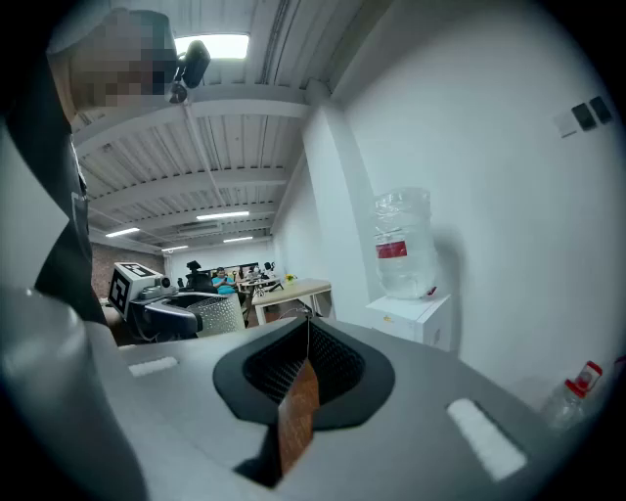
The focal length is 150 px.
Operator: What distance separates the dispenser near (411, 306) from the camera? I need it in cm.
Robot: 52.9 centimetres
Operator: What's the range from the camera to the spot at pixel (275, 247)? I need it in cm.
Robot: 433.3 centimetres
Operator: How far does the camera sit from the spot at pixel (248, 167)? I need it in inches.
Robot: 86.9 inches
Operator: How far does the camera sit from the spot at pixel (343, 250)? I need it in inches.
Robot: 42.5 inches
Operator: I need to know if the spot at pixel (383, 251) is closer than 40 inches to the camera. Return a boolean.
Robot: true
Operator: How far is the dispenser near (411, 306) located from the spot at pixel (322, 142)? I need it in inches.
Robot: 52.3 inches
